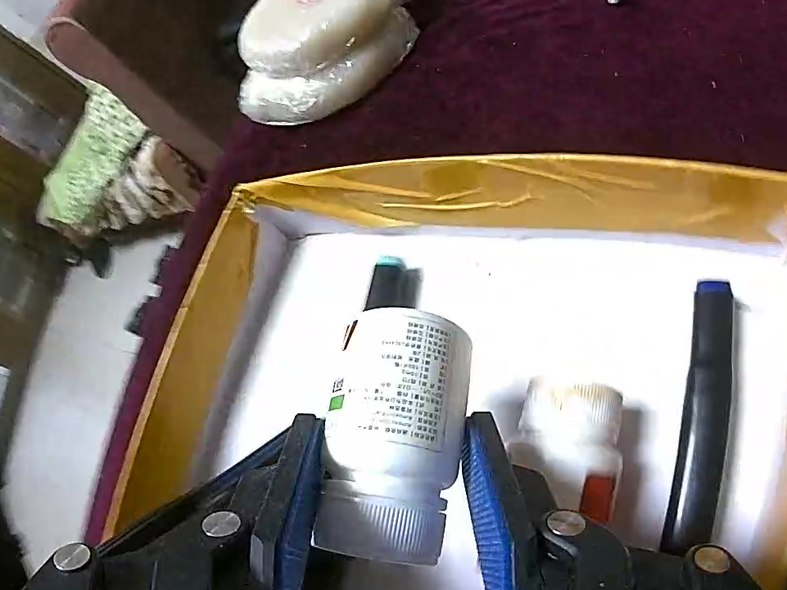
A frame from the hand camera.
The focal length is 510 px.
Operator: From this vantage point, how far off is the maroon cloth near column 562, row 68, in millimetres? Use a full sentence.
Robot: Looking through the camera, the maroon cloth near column 562, row 68 is about 203 mm away.
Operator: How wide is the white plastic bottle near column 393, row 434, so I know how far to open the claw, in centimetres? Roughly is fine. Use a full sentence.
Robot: The span of the white plastic bottle near column 393, row 434 from edge to edge is 3 cm.
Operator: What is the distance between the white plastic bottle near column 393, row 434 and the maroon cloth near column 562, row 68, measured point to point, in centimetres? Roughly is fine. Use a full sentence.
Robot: In the real scene, the white plastic bottle near column 393, row 434 and the maroon cloth near column 562, row 68 are separated by 19 cm, point to point.
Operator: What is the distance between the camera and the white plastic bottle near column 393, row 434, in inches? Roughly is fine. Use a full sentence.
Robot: The white plastic bottle near column 393, row 434 lies at roughly 4 in from the camera.
